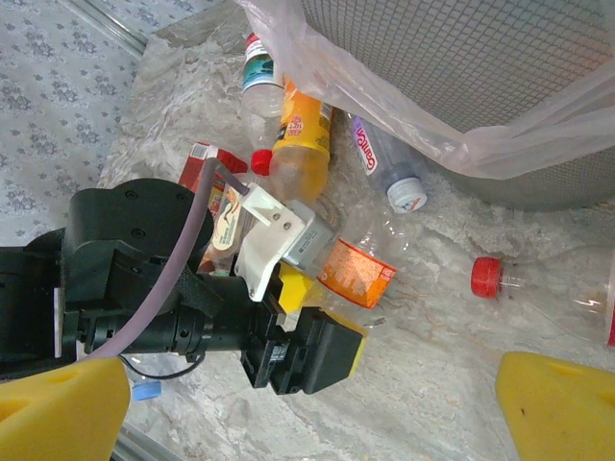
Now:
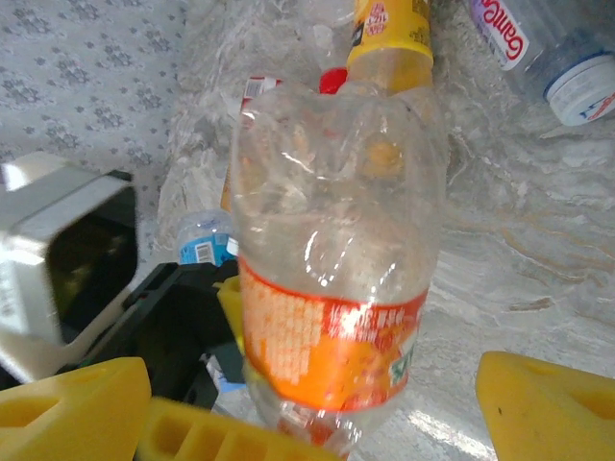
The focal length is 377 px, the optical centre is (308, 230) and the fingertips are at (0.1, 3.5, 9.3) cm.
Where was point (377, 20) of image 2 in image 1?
[295, 126]
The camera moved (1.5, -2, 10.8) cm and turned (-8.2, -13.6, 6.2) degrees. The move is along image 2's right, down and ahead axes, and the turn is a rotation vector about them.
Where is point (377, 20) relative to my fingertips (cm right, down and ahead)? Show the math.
Match in image 1: (295, 126)
Lens distortion: small
Corrected for the turn = (295, 126) rotated by (8.2, 13.6, -6.2) degrees = (372, 60)
Parallax in y = 60 - 20 = 40 px
Pixels from centre = 60 - 230 = -170 px
Depth = (focal length · move down - pixels from centre · move ahead) / parallax = (377 · (-2) - (-170) · 10.8) / 40 = (-754 - (-1836)) / 40 = 1082 / 40 = 27.1 cm
Right of the camera ≈ 5.0 cm
Down from the camera ≈ -15.3 cm
Offset = (right, down, depth) - fingertips = (5.0, -15.3, 27.1) - (0.1, 3.5, 9.3) = (4.9, -18.8, 17.8) cm
Between the fingers? no
